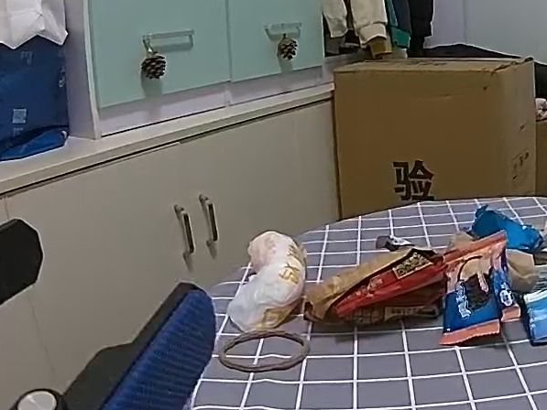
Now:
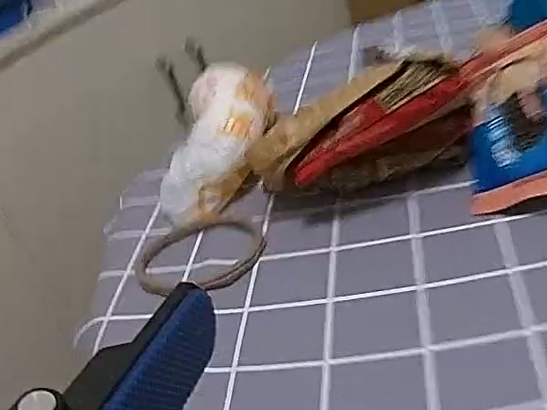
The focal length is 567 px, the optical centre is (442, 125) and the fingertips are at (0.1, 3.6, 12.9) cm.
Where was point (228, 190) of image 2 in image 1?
[282, 315]
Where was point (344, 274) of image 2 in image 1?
[362, 370]
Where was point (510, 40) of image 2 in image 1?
[473, 243]
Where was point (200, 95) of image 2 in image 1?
[260, 250]
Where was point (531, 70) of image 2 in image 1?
[485, 262]
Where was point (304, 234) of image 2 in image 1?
[335, 346]
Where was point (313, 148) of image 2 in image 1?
[349, 295]
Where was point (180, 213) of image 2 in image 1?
[247, 325]
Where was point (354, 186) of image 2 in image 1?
[367, 321]
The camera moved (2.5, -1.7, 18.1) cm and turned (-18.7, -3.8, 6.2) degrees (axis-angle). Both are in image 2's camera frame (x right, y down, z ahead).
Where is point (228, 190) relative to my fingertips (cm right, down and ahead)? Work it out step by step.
Match in image 1: (282, 315)
Lens distortion: large, but it has little effect on this depth
With the camera's turn undone = (282, 315) rotated by (18.7, 3.8, -6.2) degrees = (340, 135)
Shift in x = 340 - 228 = 112 px
Pixels from centre = 340 - 442 = -102 px
Depth = (focal length * move right - pixels from centre * move ahead) / shift = (567 * 2.5 - (-102) * 18.1) / 112 = (1417.5 - (-1846.2)) / 112 = 3263.7 / 112 = 29.1 cm
Right of the camera: about -11.7 cm
Down from the camera: about 3.6 cm
Offset = (right, down, depth) - fingertips = (-11.7, 3.6, 29.1) - (0.1, 3.6, 12.9) = (-11.8, 0.0, 16.2) cm
Is that point where the fingertips would close? no
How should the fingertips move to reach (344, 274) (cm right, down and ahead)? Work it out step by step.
Match in image 1: (362, 370)
Lens distortion: too large to triangulate
Depth by eye: about 24.2 cm
Right of the camera: about -4.3 cm
Down from the camera: about 6.6 cm
Offset = (right, down, depth) - fingertips = (-4.3, 6.6, 24.2) - (0.1, 3.6, 12.9) = (-4.4, 3.0, 11.3) cm
Is that point where the fingertips would close? no
